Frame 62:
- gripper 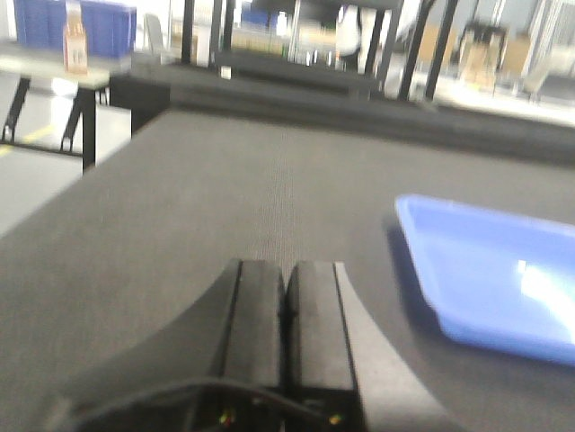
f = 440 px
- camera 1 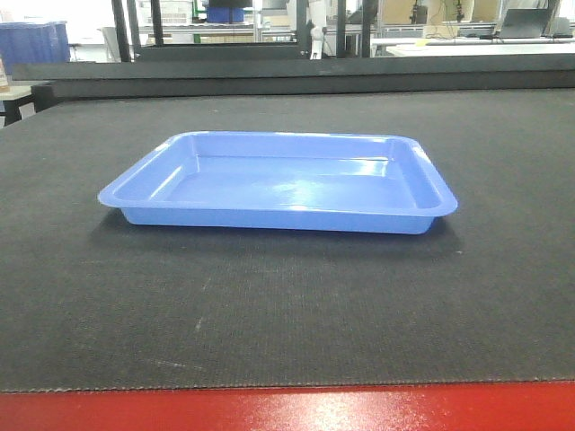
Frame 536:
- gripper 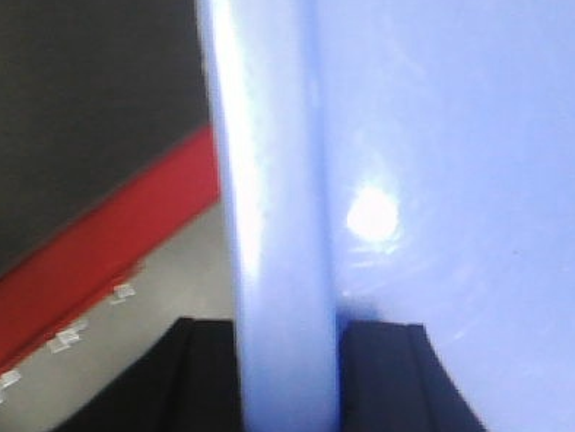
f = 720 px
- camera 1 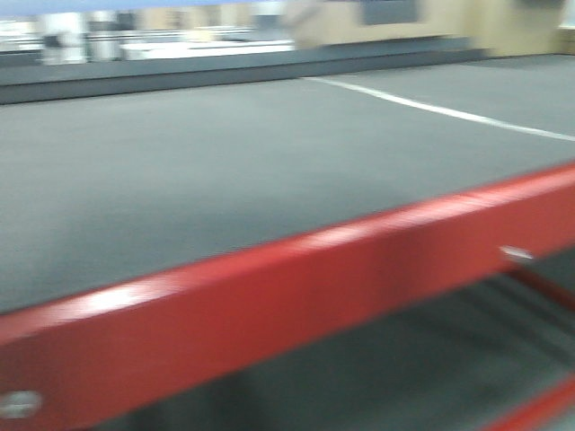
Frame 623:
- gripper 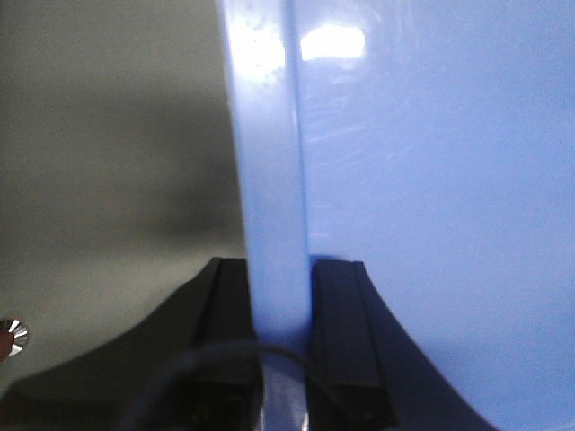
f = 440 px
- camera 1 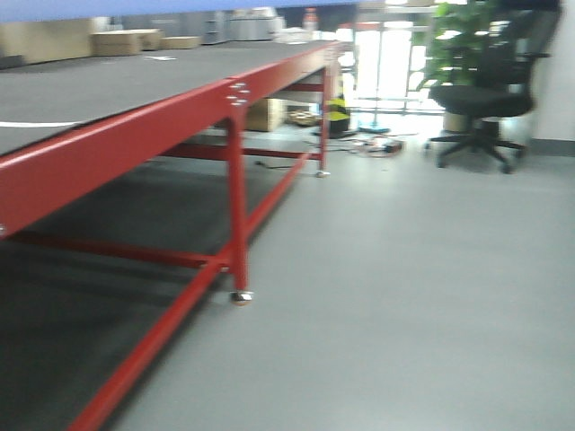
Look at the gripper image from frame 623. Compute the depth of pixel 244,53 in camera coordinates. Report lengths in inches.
Maybe 2.8 inches.
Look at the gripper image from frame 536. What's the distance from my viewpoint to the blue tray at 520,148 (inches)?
5.0 inches, roughly.
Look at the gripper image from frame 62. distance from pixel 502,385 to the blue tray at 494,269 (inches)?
About 7.5 inches.
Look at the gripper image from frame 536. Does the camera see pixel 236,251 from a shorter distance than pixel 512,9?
Yes.
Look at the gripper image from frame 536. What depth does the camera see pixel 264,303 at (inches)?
It's about 3.6 inches away.
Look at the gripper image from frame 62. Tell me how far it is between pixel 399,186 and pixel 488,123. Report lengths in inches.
Best guess: 15.4 inches.
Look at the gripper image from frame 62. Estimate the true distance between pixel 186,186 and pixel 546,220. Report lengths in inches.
They're about 20.5 inches apart.
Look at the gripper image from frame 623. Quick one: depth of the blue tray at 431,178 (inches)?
The camera is 6.1 inches from the blue tray at 431,178.
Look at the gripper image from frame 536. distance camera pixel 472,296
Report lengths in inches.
Pixel 472,296 sits about 5.3 inches away.
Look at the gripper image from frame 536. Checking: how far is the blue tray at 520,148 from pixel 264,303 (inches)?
approx 2.4 inches
